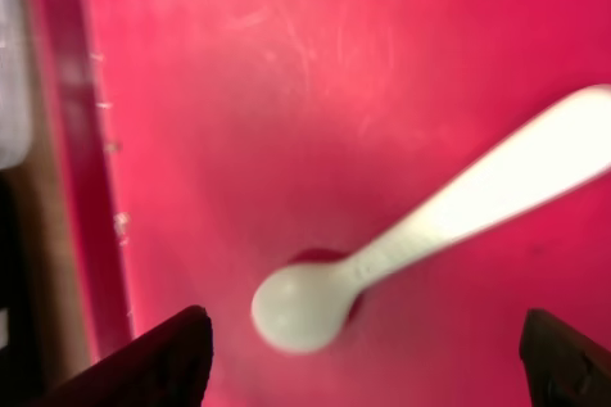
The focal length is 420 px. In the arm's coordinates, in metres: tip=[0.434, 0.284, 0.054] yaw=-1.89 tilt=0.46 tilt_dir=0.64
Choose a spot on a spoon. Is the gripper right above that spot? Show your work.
Spoon: at (447, 222)
Where the gripper would land: (423, 253)
Offset right in the picture ≈ 0.009 m
Offset up in the picture ≈ 0.012 m
Picture right, in the arm's axes = (cos(yaw), sin(yaw)) = (cos(-1.89), sin(-1.89)) = (-0.314, -0.949)
Picture up, in the arm's axes = (-sin(yaw), cos(yaw)) = (0.949, -0.314)
Move = offset right · picture right + offset up · picture up = 0.009 · (-0.314, -0.949) + 0.012 · (0.949, -0.314) = (0.009, -0.012) m
New position = tip + move = (0.434, 0.284) + (0.009, -0.012) = (0.443, 0.272) m
Distance to move = √(0.009² + (-0.012)²) = 0.015 m
Lined up (within 0.02 m)? 0.015 < 0.02, so yes
